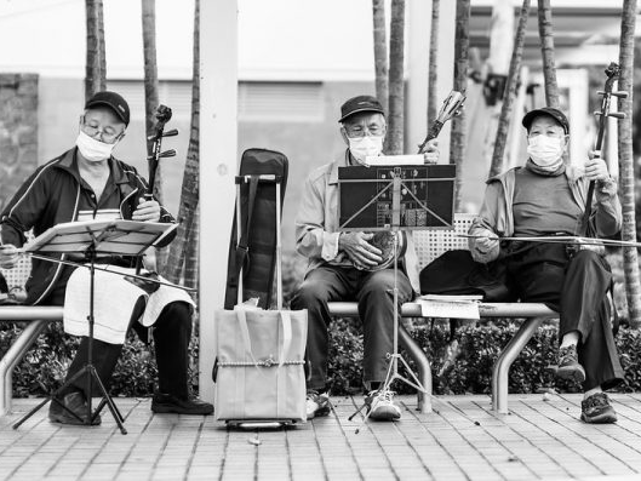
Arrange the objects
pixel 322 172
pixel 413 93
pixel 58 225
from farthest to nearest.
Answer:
pixel 413 93, pixel 322 172, pixel 58 225

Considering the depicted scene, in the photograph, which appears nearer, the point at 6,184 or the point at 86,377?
the point at 86,377

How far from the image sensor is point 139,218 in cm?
711

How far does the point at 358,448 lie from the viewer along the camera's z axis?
6.21m

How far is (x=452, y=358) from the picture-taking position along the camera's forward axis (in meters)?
8.14

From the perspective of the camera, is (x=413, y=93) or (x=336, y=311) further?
(x=413, y=93)

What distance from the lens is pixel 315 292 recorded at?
7141 millimetres

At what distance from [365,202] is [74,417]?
5.71 feet

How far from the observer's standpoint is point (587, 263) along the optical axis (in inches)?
281

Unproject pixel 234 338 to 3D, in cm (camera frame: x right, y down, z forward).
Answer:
(-41, 46, 673)

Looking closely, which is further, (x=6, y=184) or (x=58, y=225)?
(x=6, y=184)

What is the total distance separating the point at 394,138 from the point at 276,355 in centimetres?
294

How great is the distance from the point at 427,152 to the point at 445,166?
1.21 feet

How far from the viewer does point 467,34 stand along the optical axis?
9.21 metres

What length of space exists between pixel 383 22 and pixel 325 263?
2448 millimetres

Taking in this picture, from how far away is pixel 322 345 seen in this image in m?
7.14

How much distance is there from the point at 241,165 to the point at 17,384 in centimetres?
201

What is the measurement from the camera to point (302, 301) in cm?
714

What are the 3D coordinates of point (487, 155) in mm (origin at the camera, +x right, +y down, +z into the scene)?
(1549, -786, 13177)

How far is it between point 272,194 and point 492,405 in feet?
5.43

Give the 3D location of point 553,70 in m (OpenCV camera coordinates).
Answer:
(1.46, -1.06, 8.91)

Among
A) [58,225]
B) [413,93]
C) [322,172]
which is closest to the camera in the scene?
[58,225]

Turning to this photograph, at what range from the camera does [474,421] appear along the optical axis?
23.2 ft
